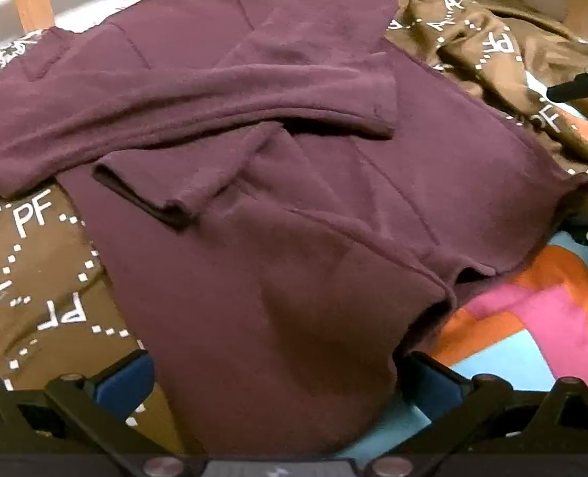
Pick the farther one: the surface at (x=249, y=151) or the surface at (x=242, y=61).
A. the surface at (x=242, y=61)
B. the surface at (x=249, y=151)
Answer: A
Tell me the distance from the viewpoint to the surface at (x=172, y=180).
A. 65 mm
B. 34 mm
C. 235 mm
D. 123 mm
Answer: C
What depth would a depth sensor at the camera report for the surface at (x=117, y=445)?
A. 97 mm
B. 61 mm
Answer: B
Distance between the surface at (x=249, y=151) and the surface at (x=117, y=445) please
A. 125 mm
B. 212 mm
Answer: B
